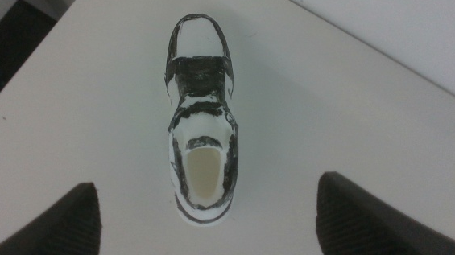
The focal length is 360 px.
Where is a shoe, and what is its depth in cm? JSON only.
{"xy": [203, 129], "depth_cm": 23.3}
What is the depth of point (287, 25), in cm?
34.6
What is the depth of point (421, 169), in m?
0.318
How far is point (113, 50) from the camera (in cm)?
33.3
